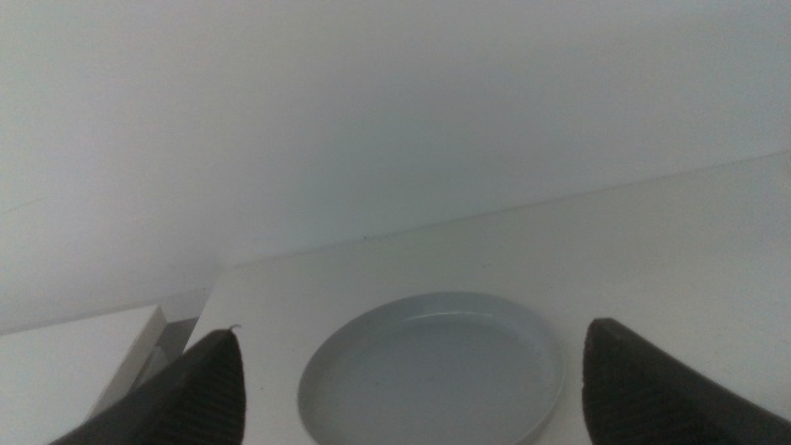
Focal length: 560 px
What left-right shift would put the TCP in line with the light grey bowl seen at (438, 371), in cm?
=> 2.8 right
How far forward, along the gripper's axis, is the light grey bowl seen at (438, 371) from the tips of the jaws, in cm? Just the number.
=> 24.8
